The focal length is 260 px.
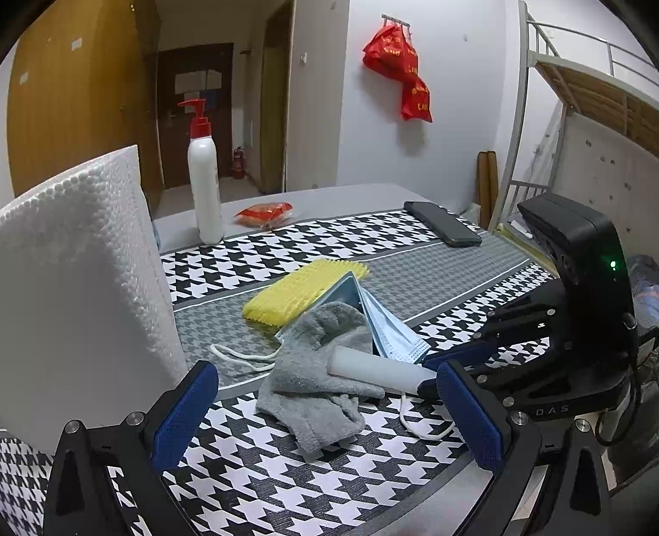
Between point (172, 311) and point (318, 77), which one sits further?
point (318, 77)

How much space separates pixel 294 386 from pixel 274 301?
7.9 cm

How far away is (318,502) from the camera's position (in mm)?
107

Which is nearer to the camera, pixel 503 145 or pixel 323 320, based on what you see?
pixel 323 320

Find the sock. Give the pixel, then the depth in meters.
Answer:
(320, 393), 0.160 meters

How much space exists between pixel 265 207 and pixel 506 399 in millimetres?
383

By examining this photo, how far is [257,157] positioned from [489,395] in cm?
309.9

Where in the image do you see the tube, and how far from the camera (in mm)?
[376, 366], 174 mm

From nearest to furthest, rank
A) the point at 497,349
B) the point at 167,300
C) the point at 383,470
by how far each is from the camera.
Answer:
the point at 383,470
the point at 497,349
the point at 167,300

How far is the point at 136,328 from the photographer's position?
0.309 ft

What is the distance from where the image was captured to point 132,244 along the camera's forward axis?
103 millimetres

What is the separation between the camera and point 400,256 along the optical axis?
1.116 feet

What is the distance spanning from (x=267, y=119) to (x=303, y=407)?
2840 mm

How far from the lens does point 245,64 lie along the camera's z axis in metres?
2.634

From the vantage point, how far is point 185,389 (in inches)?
3.16

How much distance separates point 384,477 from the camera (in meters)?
0.121

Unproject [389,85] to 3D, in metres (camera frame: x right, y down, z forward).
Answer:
(0.339, -1.040, 1.209)

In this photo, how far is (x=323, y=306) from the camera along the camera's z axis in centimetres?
19.8

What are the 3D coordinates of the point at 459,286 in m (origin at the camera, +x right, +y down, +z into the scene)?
(0.159, 0.020, 0.296)
